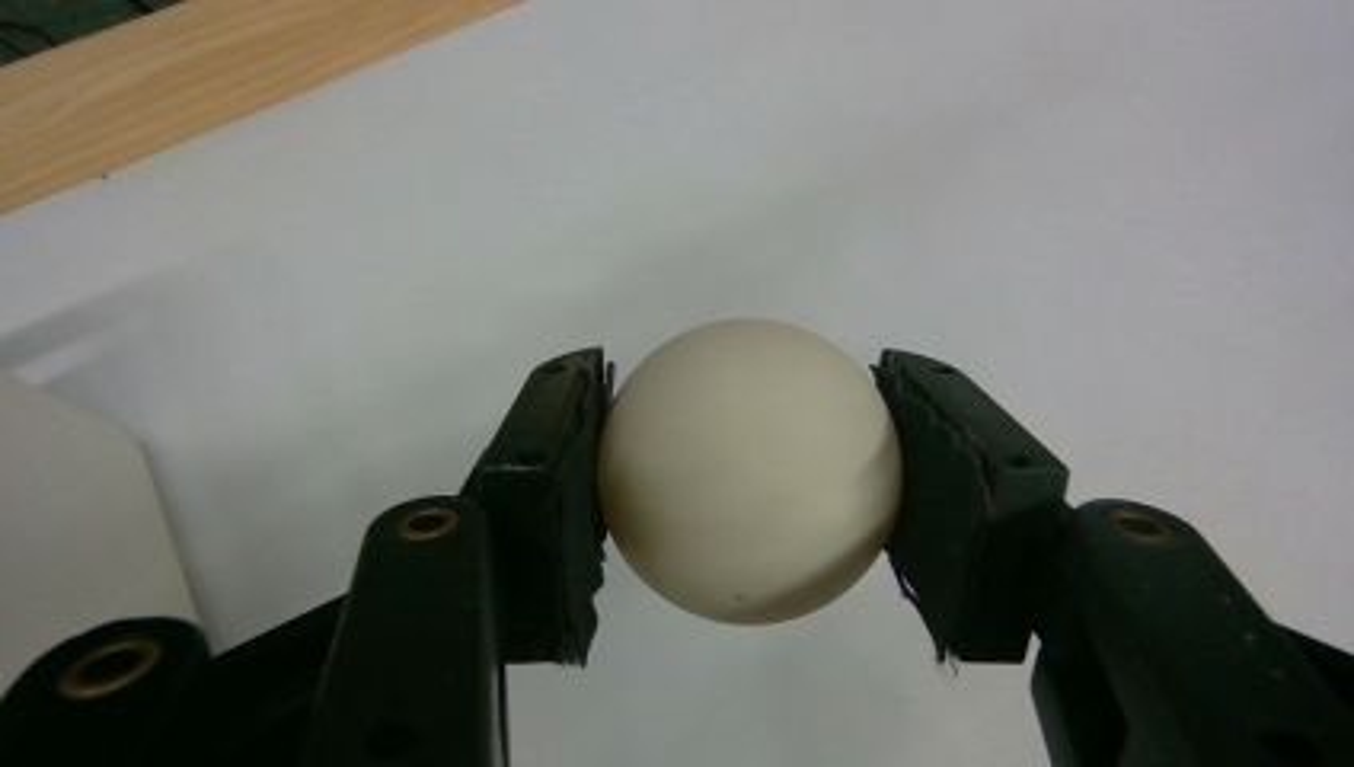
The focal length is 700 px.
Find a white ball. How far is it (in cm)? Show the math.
Location: (748, 455)
Endpoints: (598, 471), (898, 471)
Span in pixels = 898 − 598 = 300 px
Actual span ≈ 3.8 cm
Depth = focal length × actual span / span in pixels = 700 × 3.8 / 300 = 8.9 cm
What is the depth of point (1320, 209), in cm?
27.0
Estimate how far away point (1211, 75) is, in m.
0.293
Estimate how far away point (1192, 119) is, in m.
0.283
